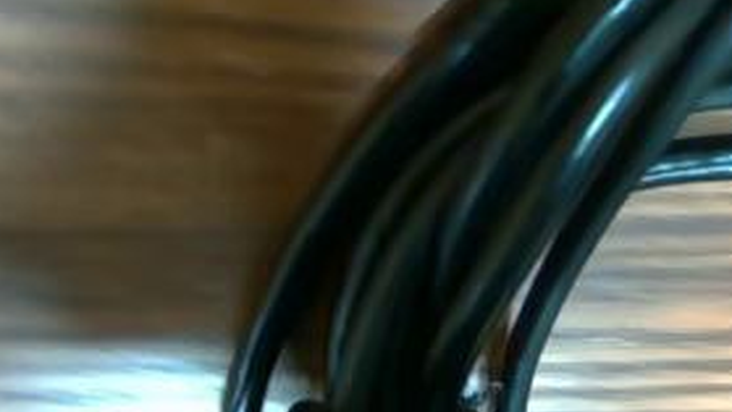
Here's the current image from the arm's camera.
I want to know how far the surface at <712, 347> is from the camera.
Roughly 4.3in.

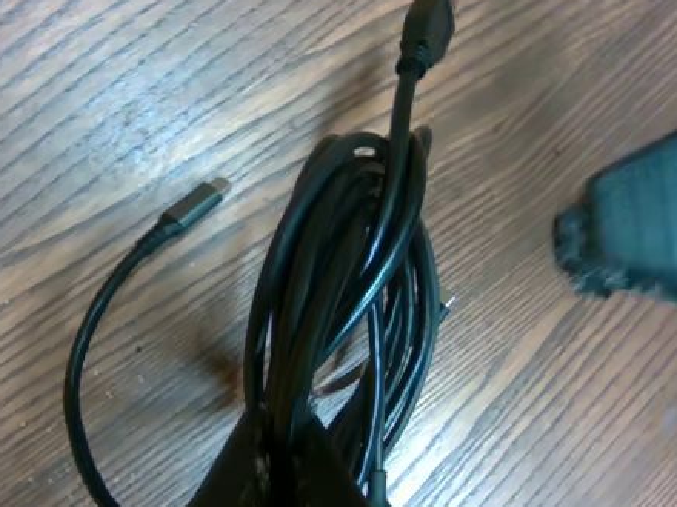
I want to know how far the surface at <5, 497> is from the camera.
Roughly 6.8in.

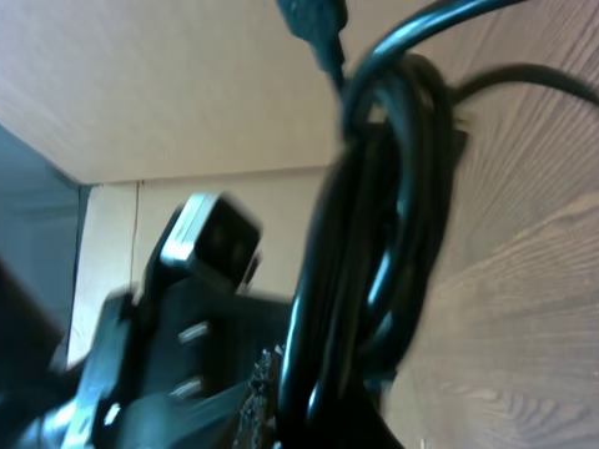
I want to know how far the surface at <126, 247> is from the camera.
Roughly 43.0in.

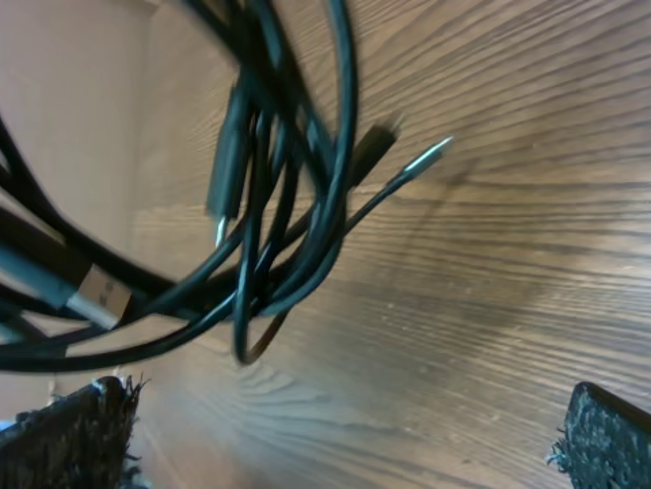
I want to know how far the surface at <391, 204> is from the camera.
Roughly 12.0in.

